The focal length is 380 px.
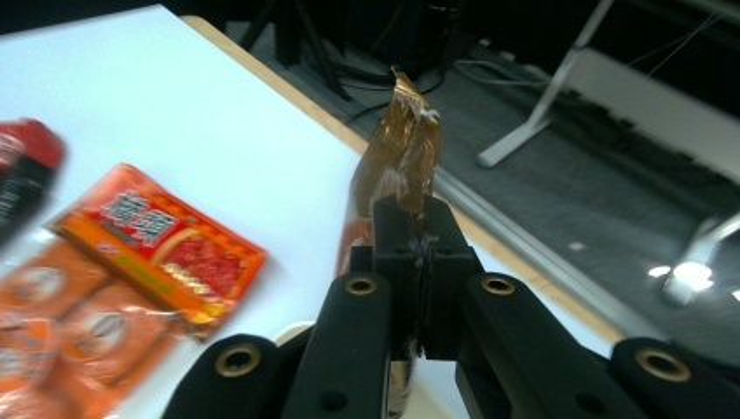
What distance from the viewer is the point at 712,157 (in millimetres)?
1220

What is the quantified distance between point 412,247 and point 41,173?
1.397ft

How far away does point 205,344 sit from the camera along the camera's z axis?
29.7 centimetres

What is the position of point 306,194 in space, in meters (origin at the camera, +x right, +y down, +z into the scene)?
(-0.067, -0.017, 0.411)

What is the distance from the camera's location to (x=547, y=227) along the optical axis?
1312 millimetres

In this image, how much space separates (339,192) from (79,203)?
0.810 feet

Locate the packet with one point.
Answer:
(402, 149)

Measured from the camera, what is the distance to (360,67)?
164.8 cm

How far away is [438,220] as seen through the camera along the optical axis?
0.095m

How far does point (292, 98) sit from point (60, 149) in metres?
0.276

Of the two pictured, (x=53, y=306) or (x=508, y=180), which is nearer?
(x=53, y=306)

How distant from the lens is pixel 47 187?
14.27 inches

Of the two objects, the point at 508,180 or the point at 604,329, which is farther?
the point at 508,180

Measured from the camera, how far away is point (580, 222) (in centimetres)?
135.0

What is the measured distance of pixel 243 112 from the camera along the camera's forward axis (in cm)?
48.0

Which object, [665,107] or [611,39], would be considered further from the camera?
[611,39]

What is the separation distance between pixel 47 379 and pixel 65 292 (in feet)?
0.209

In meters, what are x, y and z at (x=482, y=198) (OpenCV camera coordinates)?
(0.408, -0.043, 1.354)
